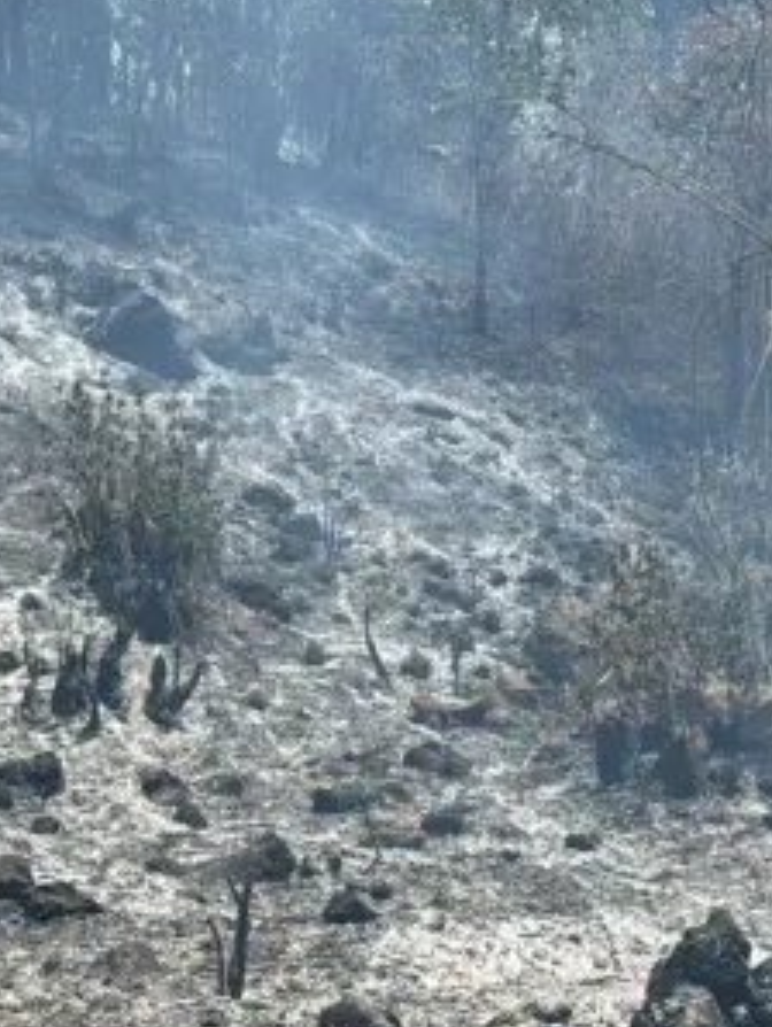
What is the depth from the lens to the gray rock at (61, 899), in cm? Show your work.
Opposite edges: (19, 906), (94, 896)
Physical size parallel to the image plane ≈ 20.6 cm
Size in pixels = √((94 − 19)² + (906 − 896)²) = 76 px
Focal length ≈ 1910 px
Depth = focal length × physical size / size in pixels = 1910 × 20.6 / 76 = 517.7 cm
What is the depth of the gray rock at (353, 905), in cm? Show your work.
Opposite edges: (320, 915), (380, 915)
Physical size parallel to the image plane ≈ 17.1 cm
Size in pixels = 380 − 320 = 60 px
Depth = focal length × physical size / size in pixels = 1910 × 17.1 / 60 = 544.4 cm
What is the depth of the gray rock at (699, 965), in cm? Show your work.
Opposite edges: (650, 971), (752, 970)
Physical size parallel to the image plane ≈ 24.8 cm
Size in pixels = √((752 − 650)² + (971 − 970)²) = 102 px
Depth = focal length × physical size / size in pixels = 1910 × 24.8 / 102 = 464.4 cm
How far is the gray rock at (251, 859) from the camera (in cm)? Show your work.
Opposite edges: (212, 865), (300, 864)
Physical size parallel to the image plane ≈ 26.9 cm
Size in pixels = √((300 − 212)² + (865 − 864)²) = 88 px
Depth = focal length × physical size / size in pixels = 1910 × 26.9 / 88 = 583.9 cm
